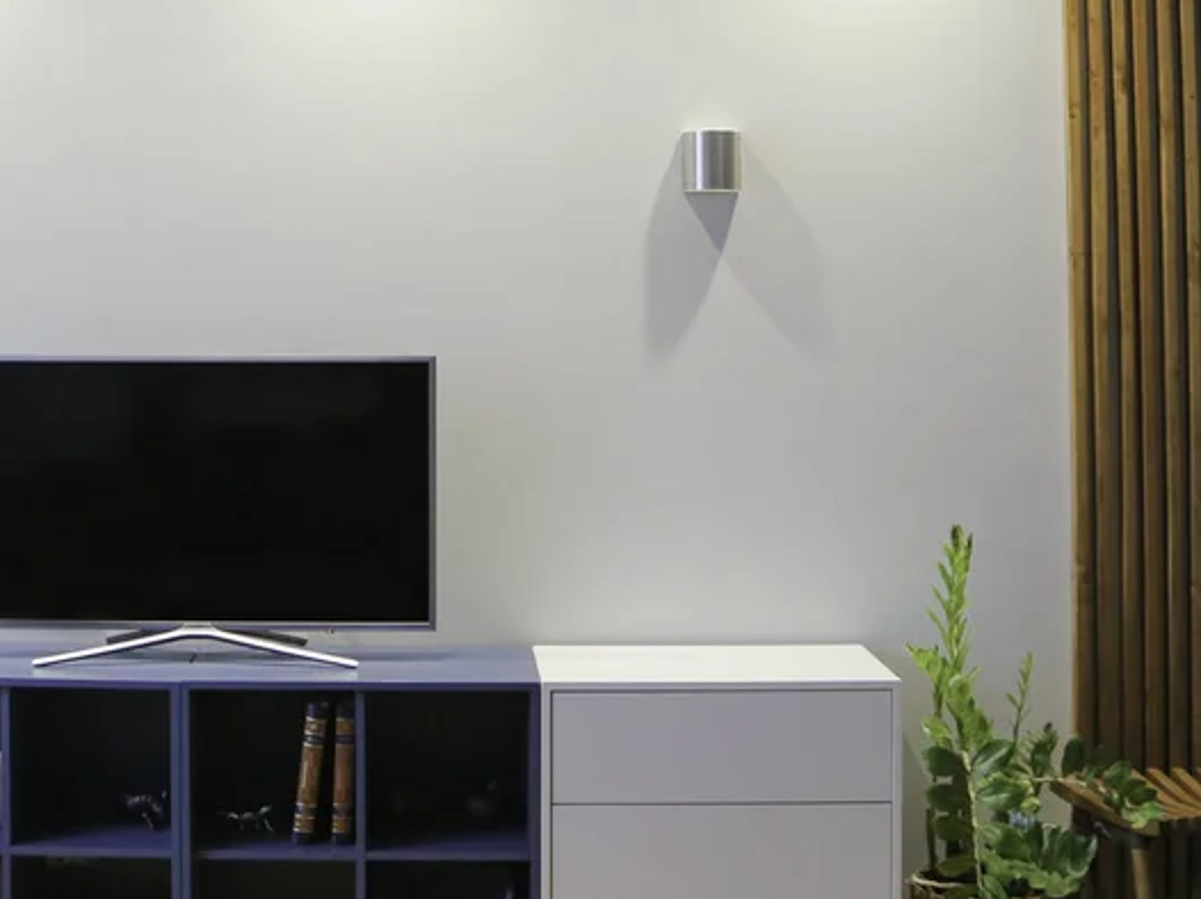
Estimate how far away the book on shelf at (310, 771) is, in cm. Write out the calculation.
Opposite edges: (318, 700), (302, 843)
Real span ≈ 28.3 cm
Apparent span = √((318 - 302)² + (843 - 700)²) = 144 px
Focal length ≈ 1740 px
Depth = focal length · real span / apparent span = 1740 · 28.3 / 144 = 342.0 cm
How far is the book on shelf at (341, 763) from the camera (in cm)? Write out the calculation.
Opposite edges: (346, 699), (341, 844)
Real span ≈ 28.5 cm
Apparent span = √((346 - 341)² + (844 - 699)²) = 145 px
Depth = focal length · real span / apparent span = 1740 · 28.5 / 145 = 342.0 cm
